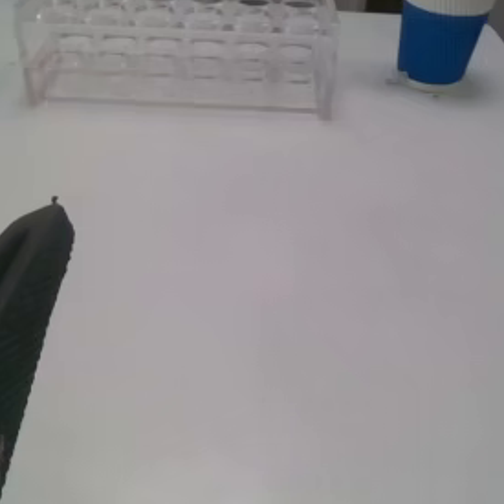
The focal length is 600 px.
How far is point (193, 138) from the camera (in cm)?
44.0
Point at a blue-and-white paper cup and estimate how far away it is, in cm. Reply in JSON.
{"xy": [446, 10], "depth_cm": 46.2}
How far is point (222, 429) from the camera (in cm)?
26.1
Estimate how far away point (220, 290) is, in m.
0.324
